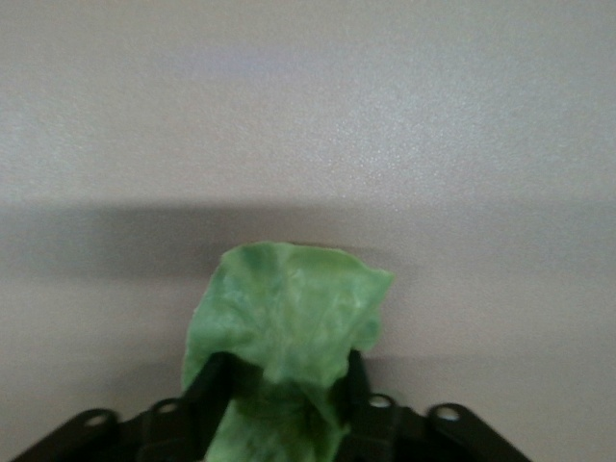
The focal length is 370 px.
Pick the nearer of the green lettuce at pixel (288,307) and the surface at (461,385). The green lettuce at pixel (288,307).
